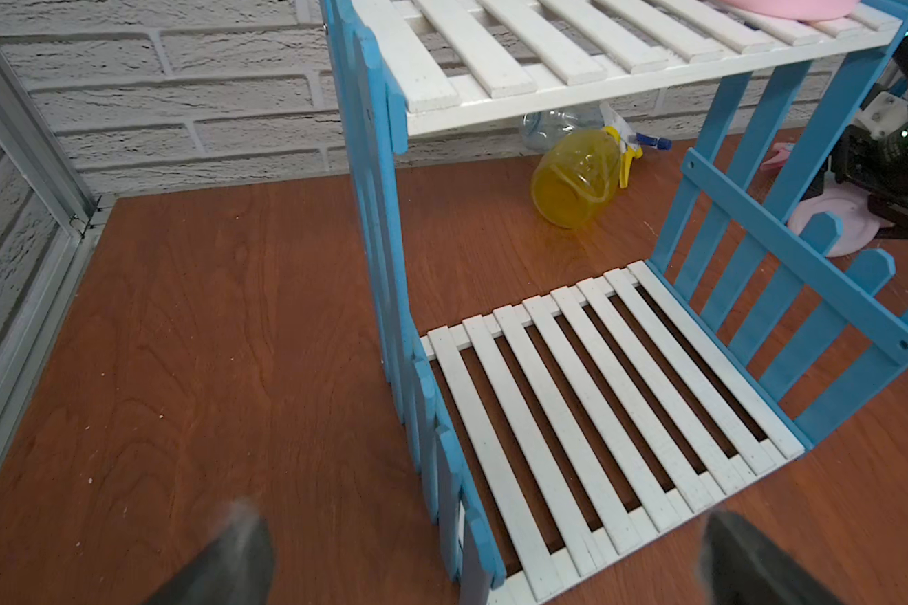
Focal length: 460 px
Pushing the yellow container at (577,177) to the shelf rack at (627,34) moves it, in depth from the camera, closer
To sit at the horizontal centre of the frame, the shelf rack at (627,34) should move left.
